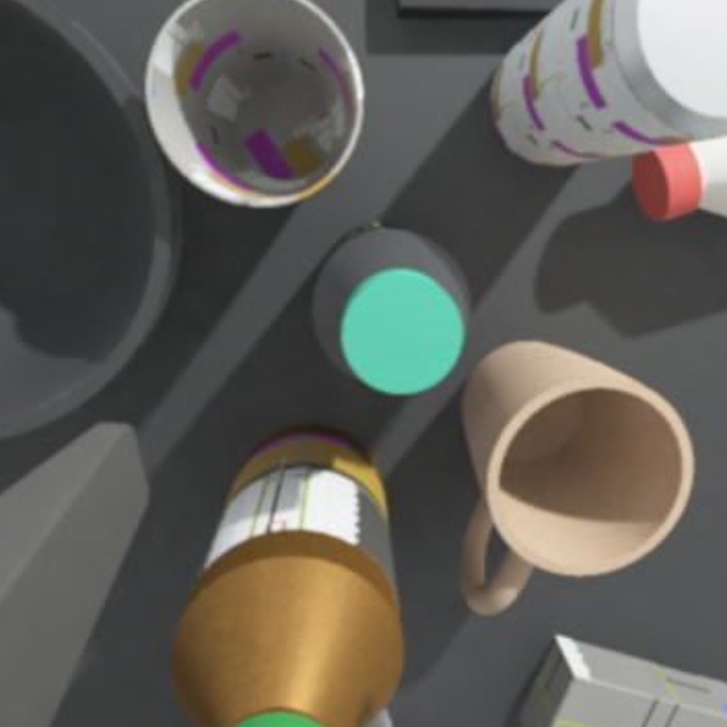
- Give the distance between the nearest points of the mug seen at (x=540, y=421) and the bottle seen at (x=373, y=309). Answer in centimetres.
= 3
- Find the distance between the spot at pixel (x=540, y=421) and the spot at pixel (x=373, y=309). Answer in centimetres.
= 16
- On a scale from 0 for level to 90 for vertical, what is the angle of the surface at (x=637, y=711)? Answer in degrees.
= 0
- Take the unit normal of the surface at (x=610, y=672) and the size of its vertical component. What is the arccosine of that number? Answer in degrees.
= 90
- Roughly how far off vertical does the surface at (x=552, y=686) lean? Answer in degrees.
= 0
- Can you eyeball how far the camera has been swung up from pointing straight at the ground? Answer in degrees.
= 14
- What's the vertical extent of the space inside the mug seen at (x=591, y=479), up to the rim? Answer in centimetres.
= 8
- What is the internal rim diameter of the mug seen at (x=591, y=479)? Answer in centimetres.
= 6
